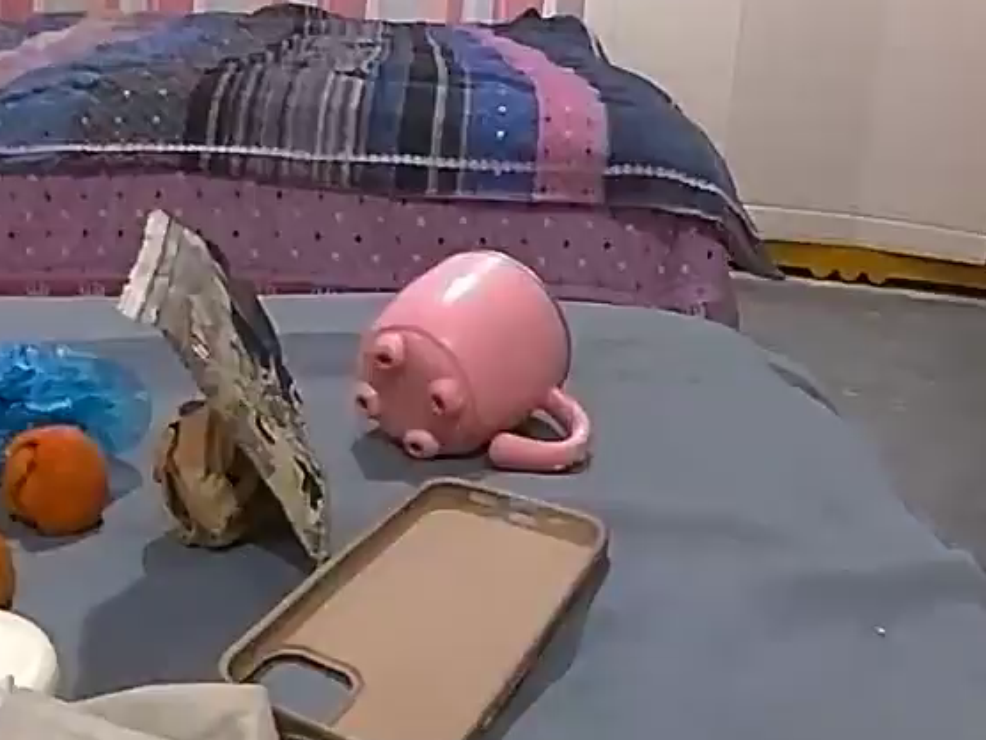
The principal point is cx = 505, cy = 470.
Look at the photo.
Q: Measured from the camera, what are the coordinates of the pink pig mug along x right, y down, z forward? Please use metres.
A: (-0.019, -0.035, 0.438)
